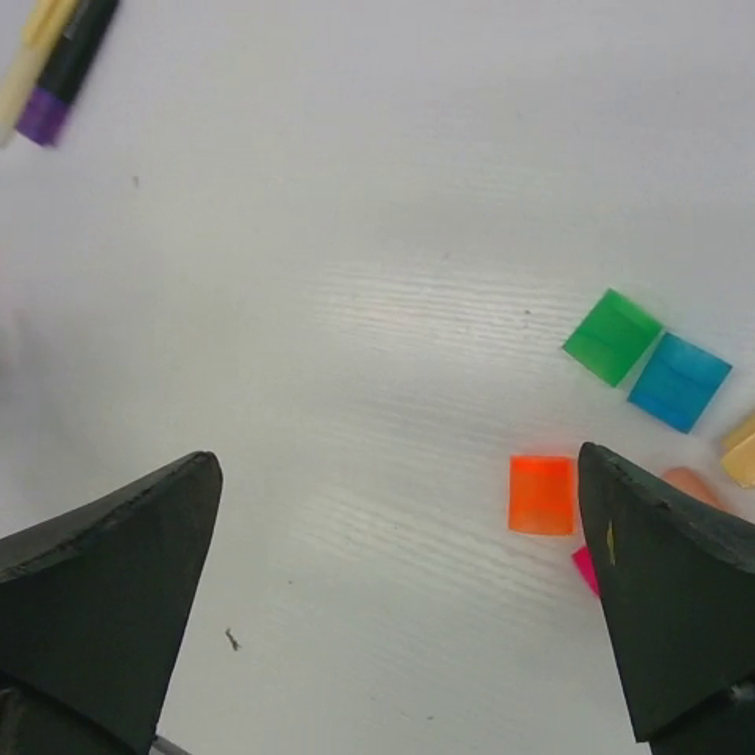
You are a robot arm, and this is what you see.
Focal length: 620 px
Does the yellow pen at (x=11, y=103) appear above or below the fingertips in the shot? The yellow pen at (x=11, y=103) appears above the fingertips in the shot.
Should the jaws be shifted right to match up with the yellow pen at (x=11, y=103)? no
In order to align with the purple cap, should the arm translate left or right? Going by the photo, left.
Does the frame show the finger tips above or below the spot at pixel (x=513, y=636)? The finger tips appear above the spot at pixel (x=513, y=636) in the frame.
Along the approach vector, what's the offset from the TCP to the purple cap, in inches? That'd be 11.5 in.
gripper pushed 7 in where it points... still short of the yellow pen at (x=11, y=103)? yes
